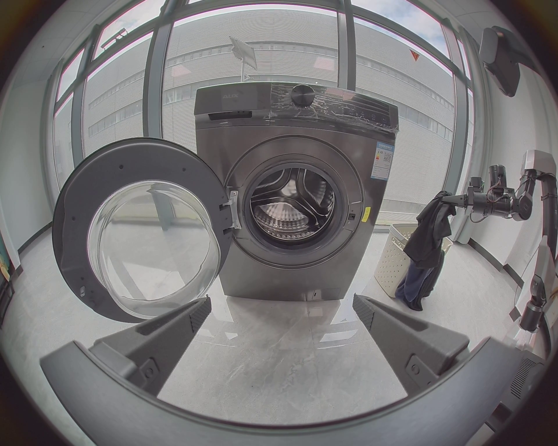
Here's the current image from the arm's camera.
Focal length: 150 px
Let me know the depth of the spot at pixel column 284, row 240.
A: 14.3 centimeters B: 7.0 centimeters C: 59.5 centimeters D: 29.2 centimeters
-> C
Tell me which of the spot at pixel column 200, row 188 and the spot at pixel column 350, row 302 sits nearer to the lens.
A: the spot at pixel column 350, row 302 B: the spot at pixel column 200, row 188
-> B
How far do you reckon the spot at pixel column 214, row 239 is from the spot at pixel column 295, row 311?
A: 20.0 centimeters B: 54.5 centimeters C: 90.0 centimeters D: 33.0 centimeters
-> B
